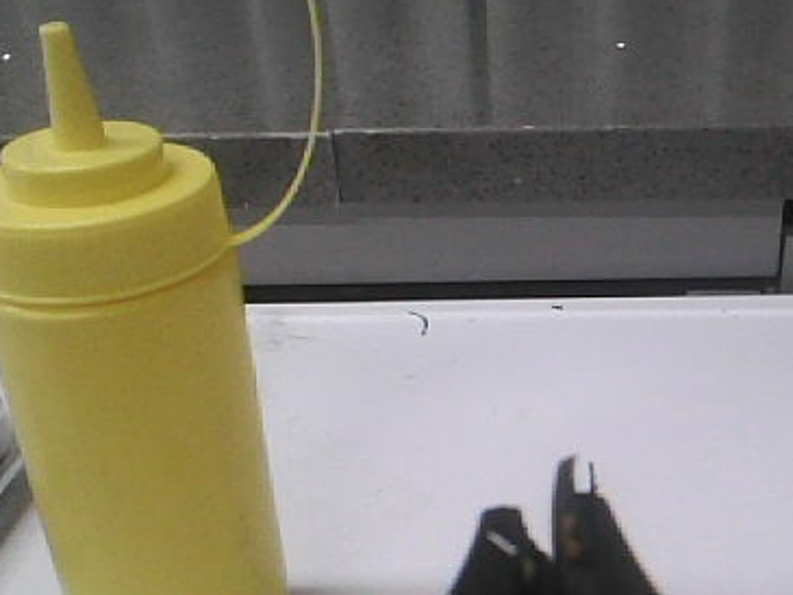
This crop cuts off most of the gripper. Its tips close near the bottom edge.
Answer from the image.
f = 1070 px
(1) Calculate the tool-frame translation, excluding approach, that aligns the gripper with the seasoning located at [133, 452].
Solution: Go 10.3 centimeters left and 6.1 centimeters down.
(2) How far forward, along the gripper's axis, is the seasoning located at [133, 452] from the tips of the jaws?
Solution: Looks like 14.0 centimeters.
